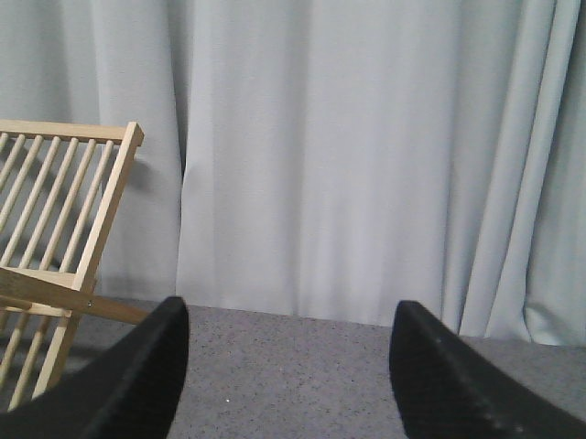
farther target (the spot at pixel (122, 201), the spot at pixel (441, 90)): The spot at pixel (122, 201).
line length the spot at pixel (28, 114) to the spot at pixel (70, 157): 4 in.
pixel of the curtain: (348, 155)
